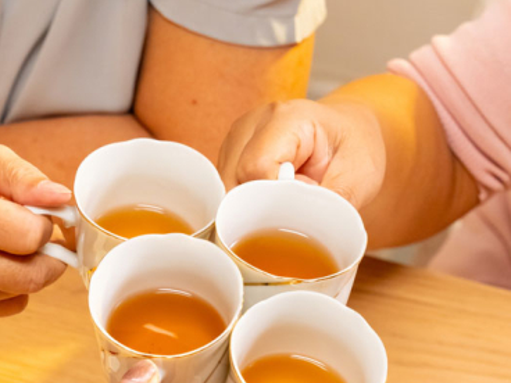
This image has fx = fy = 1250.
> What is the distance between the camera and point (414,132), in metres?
0.876 metres.
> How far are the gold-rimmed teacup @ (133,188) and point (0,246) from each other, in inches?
3.4 inches.
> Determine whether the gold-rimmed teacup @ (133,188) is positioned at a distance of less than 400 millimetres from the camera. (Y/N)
N.
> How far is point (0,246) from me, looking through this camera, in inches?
26.0 inches.
